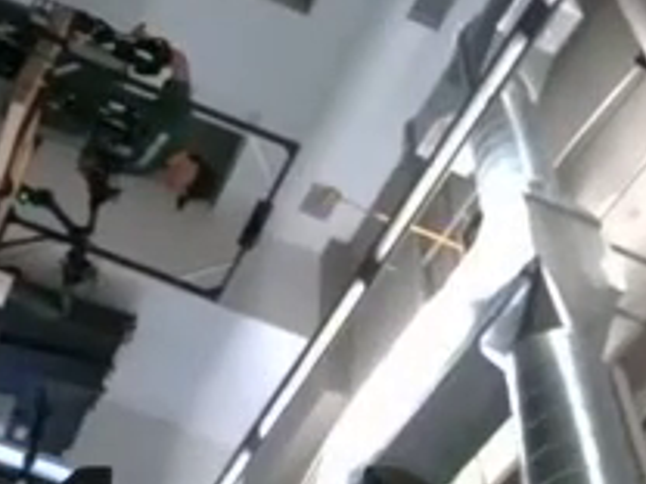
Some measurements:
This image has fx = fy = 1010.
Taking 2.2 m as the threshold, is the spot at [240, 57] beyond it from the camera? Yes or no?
yes
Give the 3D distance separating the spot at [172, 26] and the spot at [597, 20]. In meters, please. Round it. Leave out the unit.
1.8
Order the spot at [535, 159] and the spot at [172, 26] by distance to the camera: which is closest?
spot at [535, 159]
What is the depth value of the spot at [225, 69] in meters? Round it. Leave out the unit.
4.8
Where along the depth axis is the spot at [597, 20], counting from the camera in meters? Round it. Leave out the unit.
4.5
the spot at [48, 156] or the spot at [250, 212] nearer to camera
spot at [48, 156]
